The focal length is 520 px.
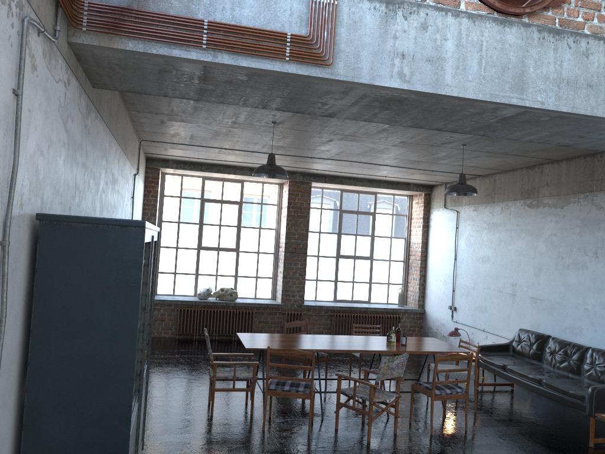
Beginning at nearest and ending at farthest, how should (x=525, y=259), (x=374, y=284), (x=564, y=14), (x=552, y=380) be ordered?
(x=564, y=14) → (x=552, y=380) → (x=525, y=259) → (x=374, y=284)

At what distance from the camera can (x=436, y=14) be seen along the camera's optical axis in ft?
13.0

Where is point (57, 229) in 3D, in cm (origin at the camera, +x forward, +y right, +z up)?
(284, -133, -1)

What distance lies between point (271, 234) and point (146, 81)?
887cm

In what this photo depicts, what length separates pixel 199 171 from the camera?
38.3 feet

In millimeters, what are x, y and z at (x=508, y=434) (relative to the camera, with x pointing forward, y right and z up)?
(6597, 2592, -2615)

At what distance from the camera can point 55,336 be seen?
283cm

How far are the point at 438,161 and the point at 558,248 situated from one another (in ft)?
8.22

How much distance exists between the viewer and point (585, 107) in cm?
427

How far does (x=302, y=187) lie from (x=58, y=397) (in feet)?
32.0

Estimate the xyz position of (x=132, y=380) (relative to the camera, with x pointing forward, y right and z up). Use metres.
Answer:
(2.91, -0.94, -0.85)

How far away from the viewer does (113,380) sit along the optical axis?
2892mm

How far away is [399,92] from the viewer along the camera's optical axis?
3999mm

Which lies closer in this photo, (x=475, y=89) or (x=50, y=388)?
(x=50, y=388)

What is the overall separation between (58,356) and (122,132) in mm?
4397

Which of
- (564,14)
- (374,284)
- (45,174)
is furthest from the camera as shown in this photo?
(374,284)

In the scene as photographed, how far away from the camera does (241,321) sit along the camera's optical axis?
1186 centimetres

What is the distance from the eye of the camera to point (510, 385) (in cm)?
894

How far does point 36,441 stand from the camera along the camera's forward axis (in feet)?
9.17

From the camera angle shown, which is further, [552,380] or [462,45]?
[552,380]

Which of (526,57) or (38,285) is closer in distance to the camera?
(38,285)

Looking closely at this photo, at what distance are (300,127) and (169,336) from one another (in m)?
6.25

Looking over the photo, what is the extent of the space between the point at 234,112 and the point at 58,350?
4.63m
